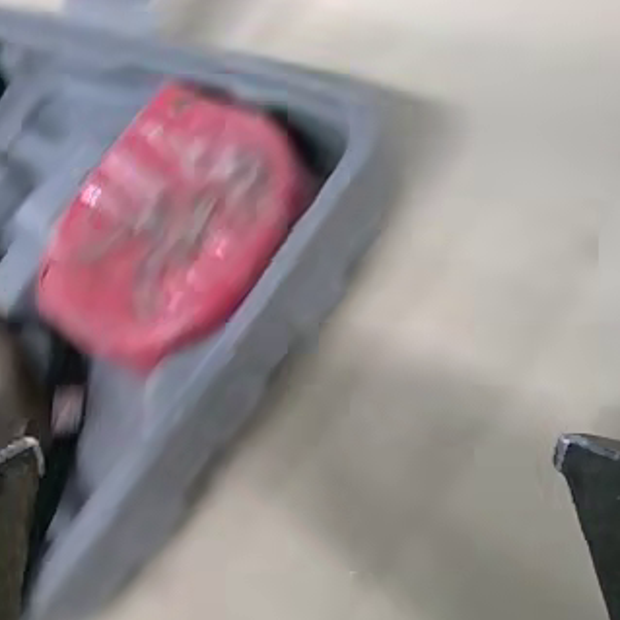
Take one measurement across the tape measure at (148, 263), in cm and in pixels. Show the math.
Physical span ≈ 6.0 cm
Opposite edges: (88, 351), (254, 109)
Span in pixels = √((254 - 88)² + (351 - 109)²) = 293 px
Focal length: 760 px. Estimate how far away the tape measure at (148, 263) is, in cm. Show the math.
Depth = focal length × physical span / span in pixels = 760 × 6.0 / 293 = 15.6 cm
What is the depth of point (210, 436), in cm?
14.2
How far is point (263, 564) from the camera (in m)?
0.14
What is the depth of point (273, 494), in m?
0.14
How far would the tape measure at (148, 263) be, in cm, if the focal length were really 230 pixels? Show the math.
Depth = focal length × physical span / span in pixels = 230 × 6.0 / 293 = 4.7 cm
